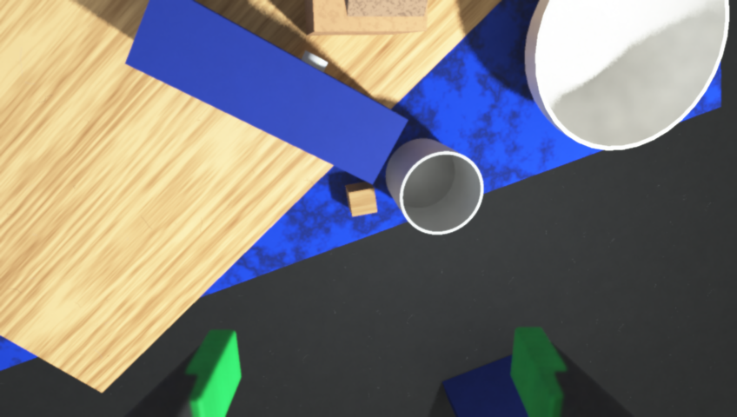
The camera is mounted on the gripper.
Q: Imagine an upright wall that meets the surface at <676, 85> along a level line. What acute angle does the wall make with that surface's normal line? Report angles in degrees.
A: 73
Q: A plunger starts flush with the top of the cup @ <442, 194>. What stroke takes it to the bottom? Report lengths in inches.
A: 2.6
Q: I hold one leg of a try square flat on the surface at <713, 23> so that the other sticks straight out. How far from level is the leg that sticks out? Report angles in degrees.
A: 7
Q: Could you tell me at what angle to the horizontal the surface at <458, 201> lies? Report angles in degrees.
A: 89
